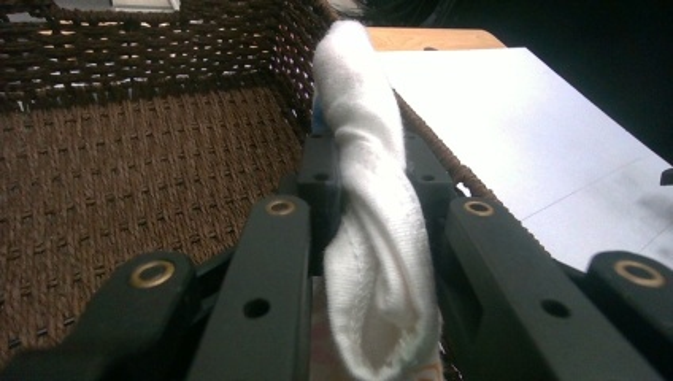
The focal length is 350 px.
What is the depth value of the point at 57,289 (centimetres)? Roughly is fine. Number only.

19

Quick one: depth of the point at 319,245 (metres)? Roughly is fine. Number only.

0.09

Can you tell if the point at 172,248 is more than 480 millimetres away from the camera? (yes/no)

no

